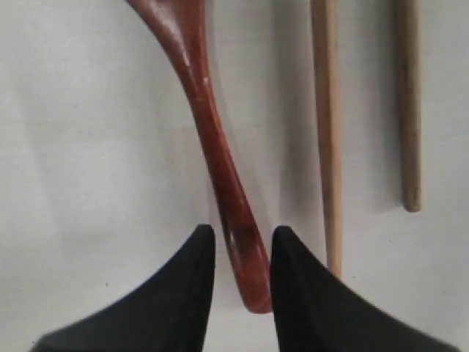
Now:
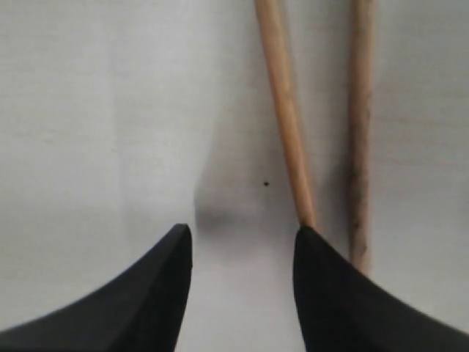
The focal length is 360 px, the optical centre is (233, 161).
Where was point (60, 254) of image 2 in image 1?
[24, 88]
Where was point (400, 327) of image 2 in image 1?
on the gripper
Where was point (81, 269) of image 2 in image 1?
[57, 107]
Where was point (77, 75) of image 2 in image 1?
out of view
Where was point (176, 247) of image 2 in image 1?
on the gripper
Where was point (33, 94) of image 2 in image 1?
out of view
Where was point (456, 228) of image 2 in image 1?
out of view
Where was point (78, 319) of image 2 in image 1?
on the gripper
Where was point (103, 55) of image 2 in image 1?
out of view
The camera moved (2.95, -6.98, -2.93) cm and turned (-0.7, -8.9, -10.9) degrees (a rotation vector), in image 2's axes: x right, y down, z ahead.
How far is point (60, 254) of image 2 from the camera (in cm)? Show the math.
Same point in image 1: (24, 88)
Lens distortion: small
Without the rotation = (24, 88) rotated by (0.7, 8.9, 10.9) degrees = (109, 58)
Shift in y = 58 - 254 = -196 px
Pixels from centre = 58 - 161 = -103 px
Depth = (focal length * move down - pixels from centre * move ahead) / shift = (360 * (-6.98) - (-103) * (-2.93)) / (-196) = (-2512.8 - 301.79) / (-196) = -2814.59 / (-196) = 14.4 cm
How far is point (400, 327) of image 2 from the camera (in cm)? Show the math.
Same point in image 1: it moves with the camera, so can't triangulate
Depth ≈ 6.4 cm
